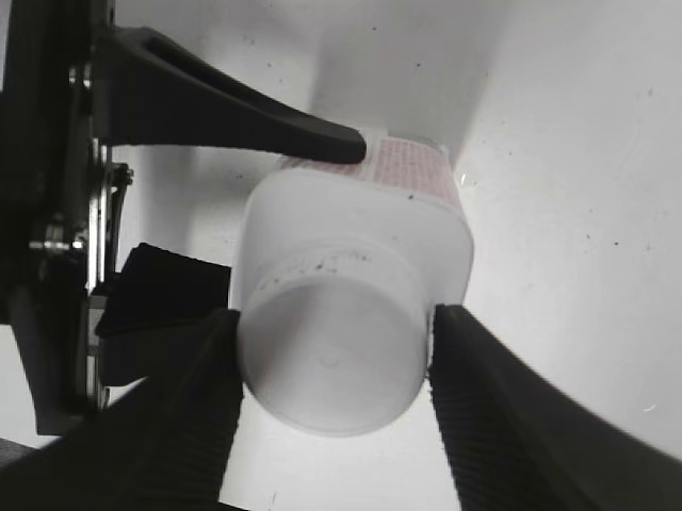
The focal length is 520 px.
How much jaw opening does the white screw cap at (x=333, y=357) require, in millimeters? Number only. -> 37
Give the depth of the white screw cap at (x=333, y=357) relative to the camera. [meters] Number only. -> 0.102
